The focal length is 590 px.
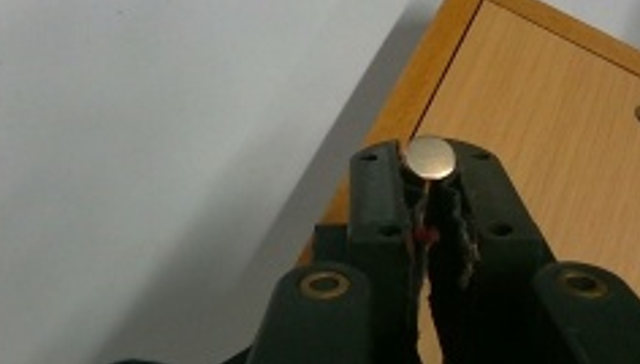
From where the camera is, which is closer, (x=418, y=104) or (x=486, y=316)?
(x=486, y=316)

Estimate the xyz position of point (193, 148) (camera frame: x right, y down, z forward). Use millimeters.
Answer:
(-29, -8, 142)

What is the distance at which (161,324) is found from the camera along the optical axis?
12.7cm

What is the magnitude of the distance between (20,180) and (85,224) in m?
0.016

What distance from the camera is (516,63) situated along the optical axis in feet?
0.469

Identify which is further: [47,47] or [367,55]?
[367,55]

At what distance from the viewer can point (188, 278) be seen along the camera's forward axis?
0.430 feet

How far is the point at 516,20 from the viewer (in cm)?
15.0

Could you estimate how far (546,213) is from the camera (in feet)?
0.404

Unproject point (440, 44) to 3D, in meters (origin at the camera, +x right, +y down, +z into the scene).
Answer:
(0.030, -0.034, 0.143)

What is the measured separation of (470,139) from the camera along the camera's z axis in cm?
13.1

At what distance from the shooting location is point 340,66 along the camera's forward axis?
16.1 cm

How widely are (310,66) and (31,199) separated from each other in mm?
74

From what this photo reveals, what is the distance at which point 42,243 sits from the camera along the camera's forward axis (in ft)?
0.416

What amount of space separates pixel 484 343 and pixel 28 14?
132 millimetres

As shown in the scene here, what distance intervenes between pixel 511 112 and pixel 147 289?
90 millimetres

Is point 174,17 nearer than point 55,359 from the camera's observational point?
No

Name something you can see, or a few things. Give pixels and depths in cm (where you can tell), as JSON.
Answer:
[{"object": "small round-headed metal pin", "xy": [432, 158]}, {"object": "board", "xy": [633, 243], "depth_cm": 12.2}]
